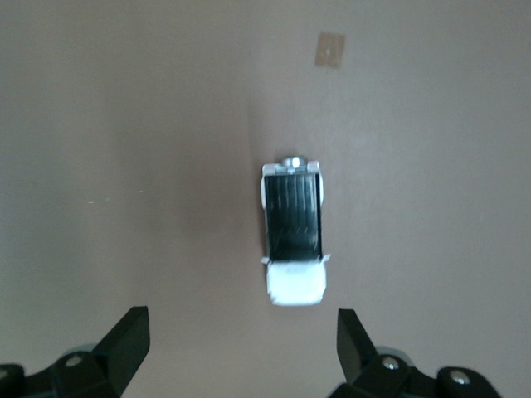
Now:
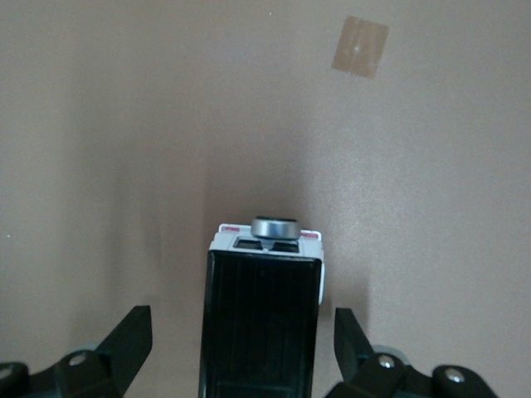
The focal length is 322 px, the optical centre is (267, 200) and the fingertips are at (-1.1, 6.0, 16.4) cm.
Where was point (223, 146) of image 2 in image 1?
[256, 121]
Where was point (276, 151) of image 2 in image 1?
[288, 120]
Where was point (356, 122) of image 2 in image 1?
[332, 96]
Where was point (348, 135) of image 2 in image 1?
[329, 105]
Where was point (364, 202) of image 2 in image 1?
[342, 143]
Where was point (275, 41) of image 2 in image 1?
[278, 53]
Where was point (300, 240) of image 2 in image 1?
[308, 166]
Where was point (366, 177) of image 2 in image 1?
[341, 128]
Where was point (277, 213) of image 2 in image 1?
[294, 154]
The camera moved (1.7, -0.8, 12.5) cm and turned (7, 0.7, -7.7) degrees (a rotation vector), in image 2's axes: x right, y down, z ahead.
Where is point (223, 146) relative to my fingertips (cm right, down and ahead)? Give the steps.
Same point in image 1: (256, 121)
Lens distortion: small
With the camera's turn undone = (256, 121) rotated by (-7, -0.7, 7.7) degrees = (260, 161)
Parallax in x = 260 - 223 = 37 px
Pixels from centre = 260 - 267 = -7 px
Depth = (focal length · move right - pixels from centre · move ahead) / parallax = (322 · 1.7 - (-7) · 12.5) / 37 = (547.4 - (-87.5)) / 37 = 634.9 / 37 = 17.2 cm
Right of the camera = (x - centre x) · depth / focal length = (223 - 267) · 17.2 / 322 = -2.4 cm
Down from the camera = (y - centre y) · depth / focal length = (146 - 200) · 17.2 / 322 = -2.9 cm
From the fingertips = (right, down, depth) - fingertips = (-2.4, -2.9, 17.2) - (-1.1, 6.0, 16.4) = (-1.3, -8.9, 0.8) cm
Would closing now pinch that exact spot? no
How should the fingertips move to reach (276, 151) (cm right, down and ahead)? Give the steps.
Same point in image 1: (288, 120)
Lens distortion: small
With the camera's turn undone = (288, 120) rotated by (-7, -0.7, 7.7) degrees = (291, 164)
Parallax in x = 291 - 276 = 15 px
Pixels from centre = 291 - 267 = 24 px
Depth = (focal length · move right - pixels from centre · move ahead) / parallax = (322 · 1.7 - 24 · 12.5) / 15 = (547.4 - 300) / 15 = 247.4 / 15 = 16.5 cm
Right of the camera = (x - centre x) · depth / focal length = (276 - 267) · 16.5 / 322 = 0.5 cm
Down from the camera = (y - centre y) · depth / focal length = (151 - 200) · 16.5 / 322 = -2.5 cm
From the fingertips = (right, down, depth) - fingertips = (0.5, -2.5, 16.5) - (-1.1, 6.0, 16.4) = (1.6, -8.5, 0.1) cm
Would closing now pinch that exact spot? no
